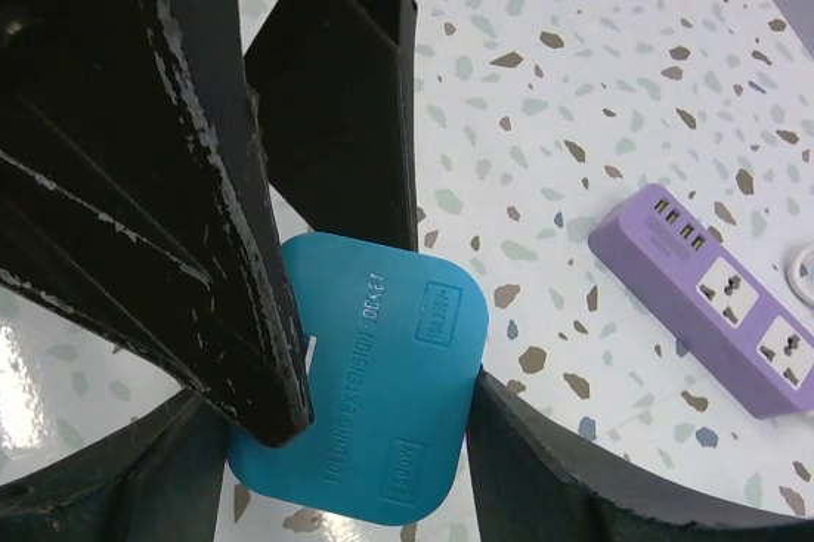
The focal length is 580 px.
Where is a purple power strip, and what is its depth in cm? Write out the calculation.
Location: (723, 315)
Endpoints: (681, 340), (750, 273)
Size in pixels = sqrt((750 - 681)^2 + (340 - 273)^2) = 96 px
Actual size: about 5.7 cm
Depth = focal length * actual size / size in pixels = 580 * 5.7 / 96 = 34.4 cm
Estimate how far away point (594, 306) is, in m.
0.353
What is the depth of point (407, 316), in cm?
13.7
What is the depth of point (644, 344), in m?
0.353
